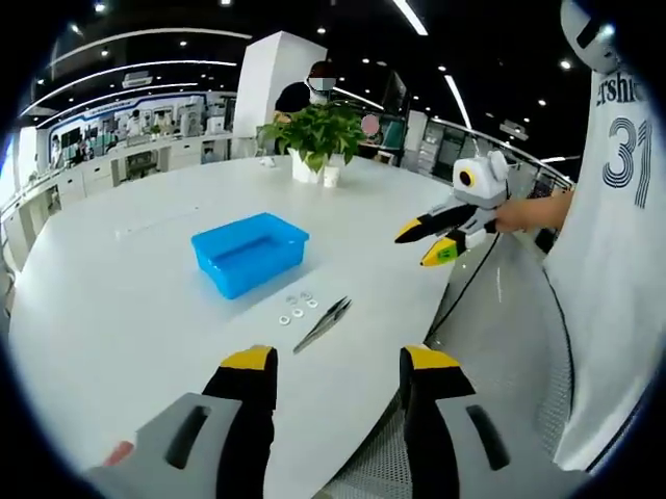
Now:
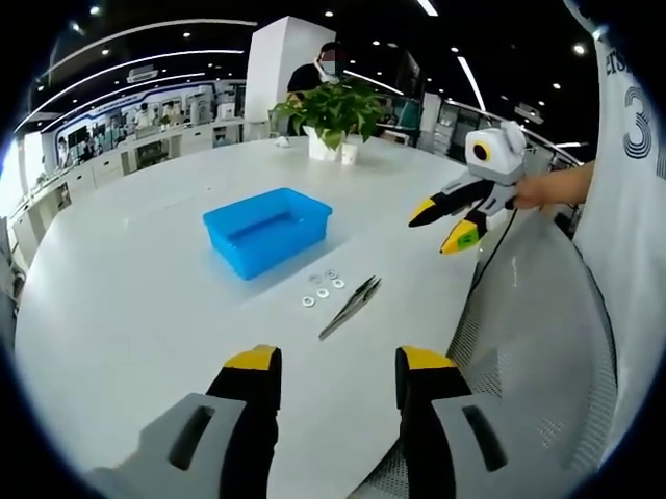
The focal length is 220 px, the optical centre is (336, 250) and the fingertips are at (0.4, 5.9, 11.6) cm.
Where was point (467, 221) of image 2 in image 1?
[447, 239]
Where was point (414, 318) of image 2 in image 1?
[382, 335]
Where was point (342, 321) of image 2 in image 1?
[314, 338]
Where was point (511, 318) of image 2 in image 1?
[478, 334]
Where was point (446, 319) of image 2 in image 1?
[413, 335]
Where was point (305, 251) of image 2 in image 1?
[283, 273]
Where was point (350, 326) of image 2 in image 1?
[321, 343]
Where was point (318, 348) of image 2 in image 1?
[293, 362]
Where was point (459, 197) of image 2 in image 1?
[443, 218]
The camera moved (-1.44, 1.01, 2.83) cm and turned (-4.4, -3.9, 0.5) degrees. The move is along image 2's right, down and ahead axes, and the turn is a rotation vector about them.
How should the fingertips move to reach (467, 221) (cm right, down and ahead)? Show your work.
Same point in image 1: (447, 239)
Lens distortion: too large to triangulate
Estimated depth ≈ 21.7 cm
Right of the camera ≈ 15.0 cm
Down from the camera ≈ -3.3 cm
From the fingertips = (right, down, depth) − fingertips = (15.0, -3.3, 21.7) − (0.4, 5.9, 11.6) = (14.6, -9.2, 10.1) cm
If I closed now, would that point be between the fingertips? no
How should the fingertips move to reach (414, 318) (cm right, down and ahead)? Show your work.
Same point in image 1: (382, 335)
Lens distortion: too large to triangulate
Estimated depth ≈ 24.3 cm
Right of the camera ≈ 9.4 cm
Down from the camera ≈ 8.1 cm
From the fingertips = (right, down, depth) − fingertips = (9.4, 8.1, 24.3) − (0.4, 5.9, 11.6) = (9.0, 2.2, 12.7) cm
If I closed now, would that point be between the fingertips? no
